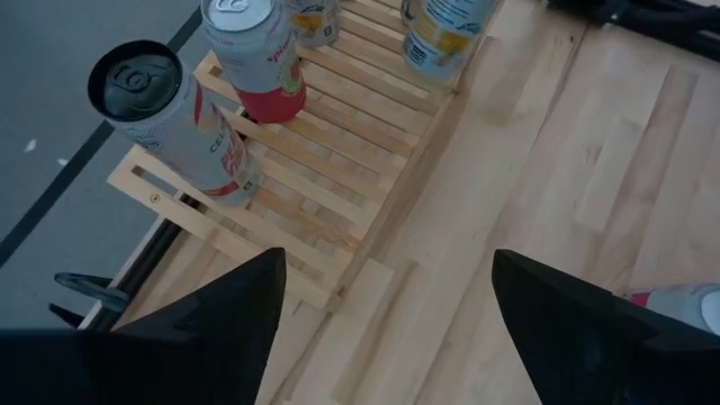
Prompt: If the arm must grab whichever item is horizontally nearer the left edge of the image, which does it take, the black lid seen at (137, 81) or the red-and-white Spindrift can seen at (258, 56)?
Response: The black lid.

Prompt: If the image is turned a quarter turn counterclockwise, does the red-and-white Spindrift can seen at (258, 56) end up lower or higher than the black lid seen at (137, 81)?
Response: Higher.

